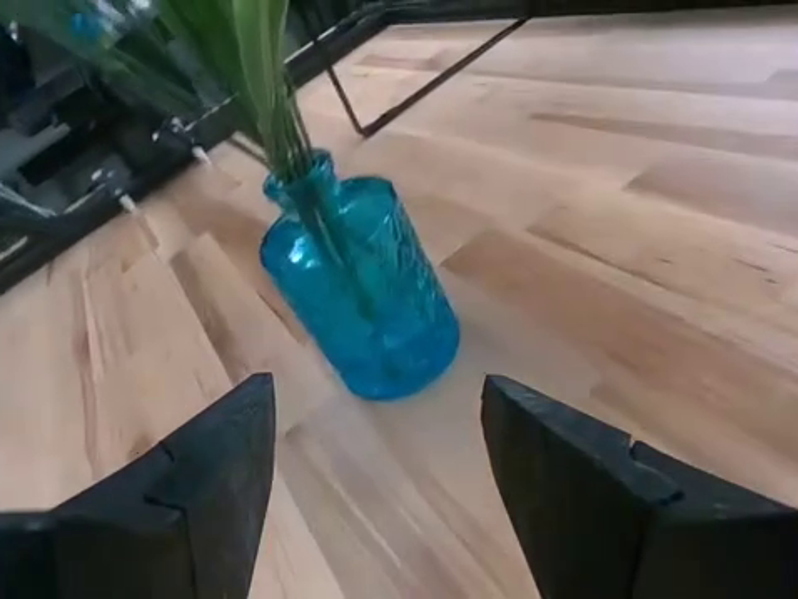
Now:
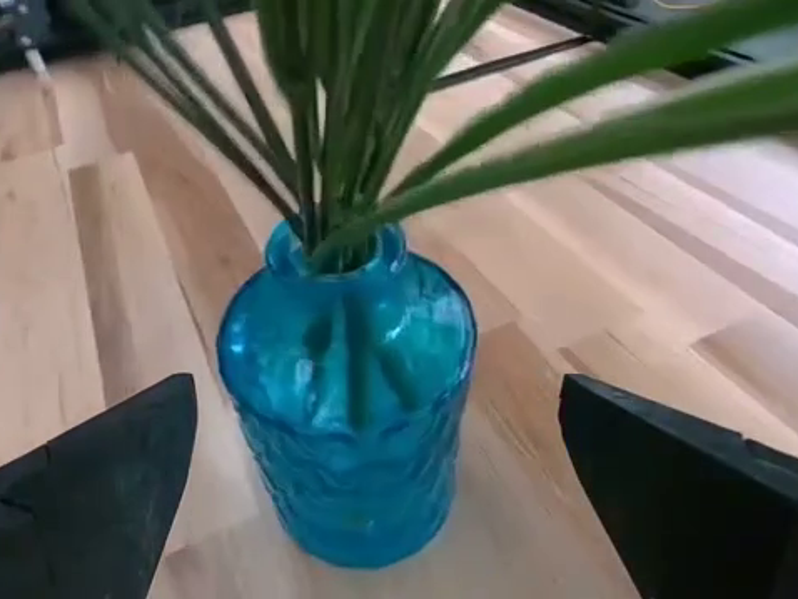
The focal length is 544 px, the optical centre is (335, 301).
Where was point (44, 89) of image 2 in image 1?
[137, 218]
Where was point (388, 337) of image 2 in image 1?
[341, 212]
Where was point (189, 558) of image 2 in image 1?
[300, 430]
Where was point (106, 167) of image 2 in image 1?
[191, 248]
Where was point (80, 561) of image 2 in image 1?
on the gripper
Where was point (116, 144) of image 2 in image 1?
[194, 231]
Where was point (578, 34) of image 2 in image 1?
[515, 19]
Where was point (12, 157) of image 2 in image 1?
[128, 267]
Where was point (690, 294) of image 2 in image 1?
[619, 158]
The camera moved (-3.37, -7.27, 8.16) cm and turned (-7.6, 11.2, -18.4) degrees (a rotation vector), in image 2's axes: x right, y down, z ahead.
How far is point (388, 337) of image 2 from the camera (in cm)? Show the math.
Match in image 1: (341, 212)
Lens distortion: small
Without the rotation = (341, 212) rotated by (7.6, -11.2, 18.4) degrees = (275, 125)
Disparity in y = 125 − 337 = -212 px
Pixels from centre = 125 − 301 = -176 px
Depth = (focal length × move down − pixels from centre × move ahead) / disparity = (544 × (-7.27) − (-176) × 8.16) / (-212) = (-3954.88 − (-1436.16)) / (-212) = -2518.72 / (-212) = 11.9 cm
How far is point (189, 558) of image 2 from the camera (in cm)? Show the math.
Match in image 1: (300, 430)
Lens distortion: small
Without the rotation = (300, 430) rotated by (7.6, -11.2, 18.4) degrees = (165, 325)
Disparity in y = 325 − 558 = -233 px
Pixels from centre = 325 − 301 = 24 px
Depth = (focal length × move down − pixels from centre × move ahead) / disparity = (544 × (-7.27) − 24 × 8.16) / (-233) = (-3954.88 − 195.84) / (-233) = -4150.72 / (-233) = 17.8 cm
